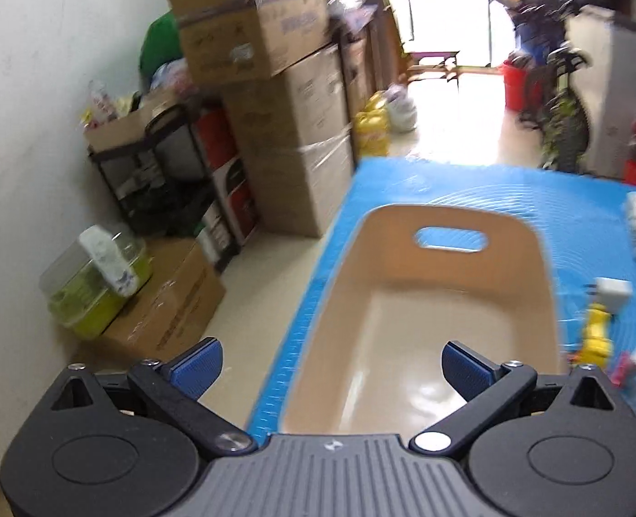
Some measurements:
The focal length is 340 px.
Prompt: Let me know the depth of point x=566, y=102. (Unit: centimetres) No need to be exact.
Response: 80

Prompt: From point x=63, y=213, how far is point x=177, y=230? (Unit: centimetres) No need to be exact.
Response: 42

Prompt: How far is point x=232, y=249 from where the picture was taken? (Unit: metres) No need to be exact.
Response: 1.26

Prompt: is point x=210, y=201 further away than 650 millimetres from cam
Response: yes

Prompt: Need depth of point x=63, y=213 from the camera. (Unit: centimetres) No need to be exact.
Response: 89

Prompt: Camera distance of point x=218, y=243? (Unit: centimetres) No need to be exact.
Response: 118

